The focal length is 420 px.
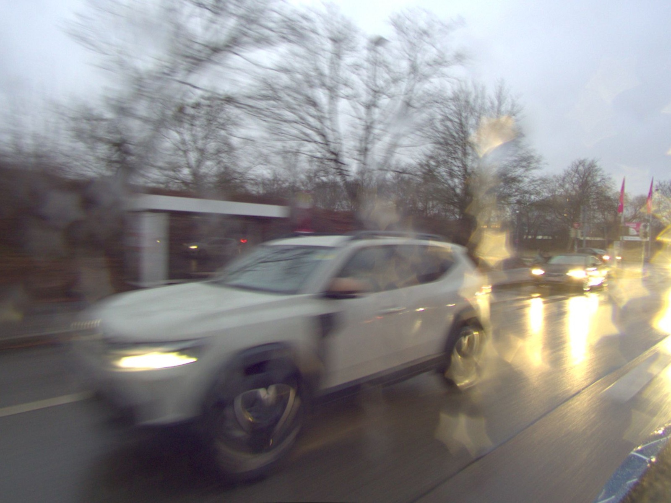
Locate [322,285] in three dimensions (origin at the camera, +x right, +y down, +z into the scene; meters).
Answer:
(-0.11, 0.26, 3.31)

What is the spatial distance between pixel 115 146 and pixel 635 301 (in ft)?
52.9

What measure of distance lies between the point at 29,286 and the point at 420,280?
29.5 feet

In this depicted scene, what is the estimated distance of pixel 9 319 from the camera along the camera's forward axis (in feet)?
23.1

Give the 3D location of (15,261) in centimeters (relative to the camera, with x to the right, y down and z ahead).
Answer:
(-725, 21, 901)

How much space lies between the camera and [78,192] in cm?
1238

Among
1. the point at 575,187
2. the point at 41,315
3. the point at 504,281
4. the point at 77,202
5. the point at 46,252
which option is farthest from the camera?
the point at 575,187

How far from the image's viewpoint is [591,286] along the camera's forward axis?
1667 centimetres

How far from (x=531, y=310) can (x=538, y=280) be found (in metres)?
7.04

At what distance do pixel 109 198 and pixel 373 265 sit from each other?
39.8 feet

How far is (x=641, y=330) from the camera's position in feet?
26.5

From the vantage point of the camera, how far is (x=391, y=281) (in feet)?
12.9

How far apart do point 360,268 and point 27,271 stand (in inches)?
361

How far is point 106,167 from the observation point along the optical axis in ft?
42.8

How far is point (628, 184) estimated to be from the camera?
175ft

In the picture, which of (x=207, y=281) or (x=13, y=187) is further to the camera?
(x=13, y=187)

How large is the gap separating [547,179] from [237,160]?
27044mm

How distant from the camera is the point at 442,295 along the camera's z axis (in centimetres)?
420

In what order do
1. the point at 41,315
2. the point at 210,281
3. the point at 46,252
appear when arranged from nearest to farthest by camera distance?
the point at 210,281 < the point at 41,315 < the point at 46,252

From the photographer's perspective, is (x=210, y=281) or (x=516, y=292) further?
(x=516, y=292)

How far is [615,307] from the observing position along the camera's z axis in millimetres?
11404

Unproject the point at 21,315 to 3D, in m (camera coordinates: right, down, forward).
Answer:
(-5.85, 1.14, 7.42)

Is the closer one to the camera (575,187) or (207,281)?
(207,281)
